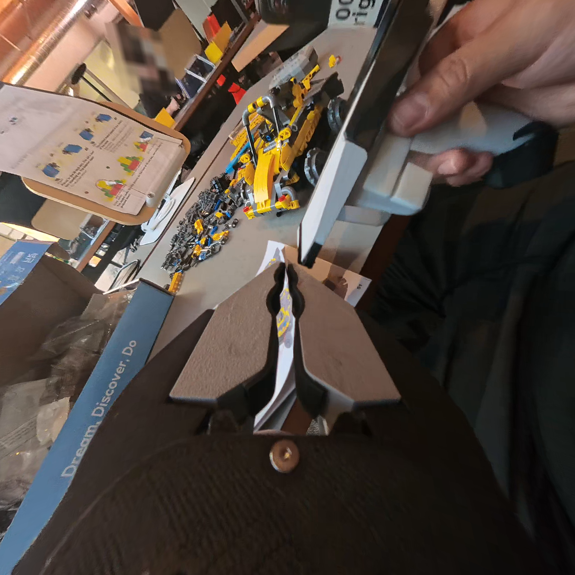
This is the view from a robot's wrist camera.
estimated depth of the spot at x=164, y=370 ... 0.072 m
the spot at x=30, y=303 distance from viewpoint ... 0.288 m
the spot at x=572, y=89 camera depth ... 0.116 m
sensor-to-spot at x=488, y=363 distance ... 0.188 m
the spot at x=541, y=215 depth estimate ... 0.214 m
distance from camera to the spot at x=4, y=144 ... 0.501 m
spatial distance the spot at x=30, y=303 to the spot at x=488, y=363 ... 0.476 m
